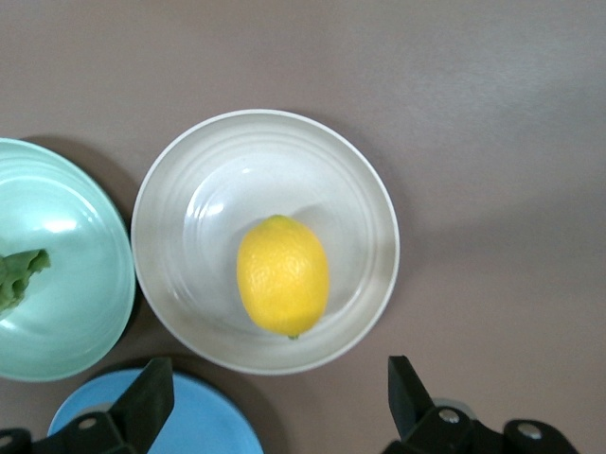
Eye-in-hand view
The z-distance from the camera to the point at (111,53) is 28 cm.
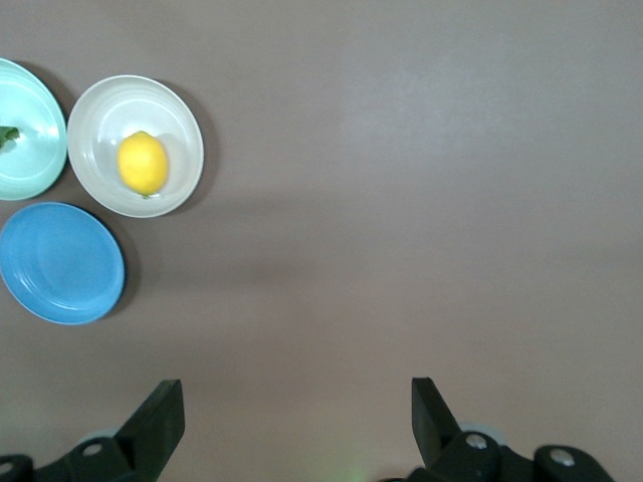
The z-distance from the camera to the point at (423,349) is 60 cm.
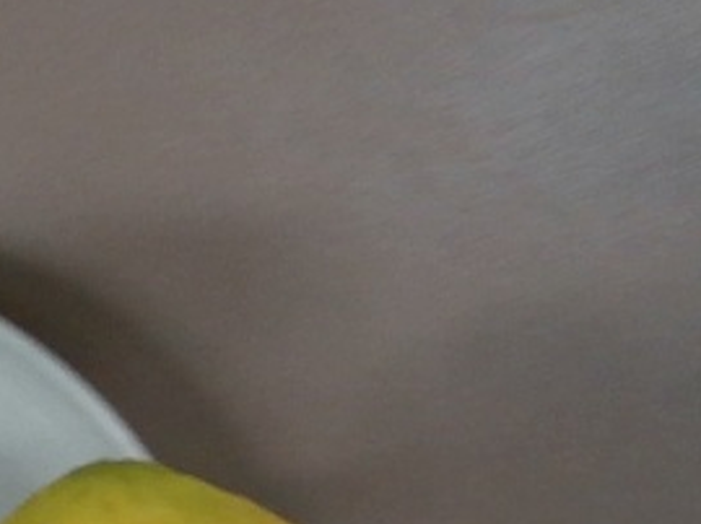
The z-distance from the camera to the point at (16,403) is 20 cm.
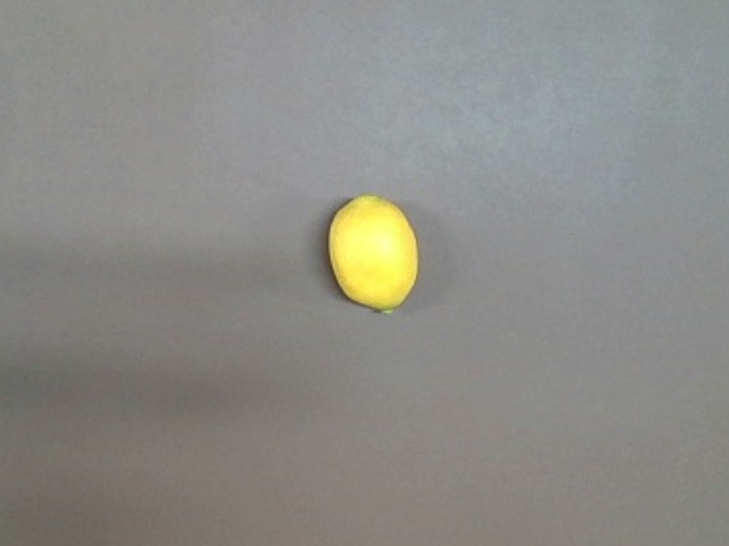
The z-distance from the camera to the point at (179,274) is 58 cm.
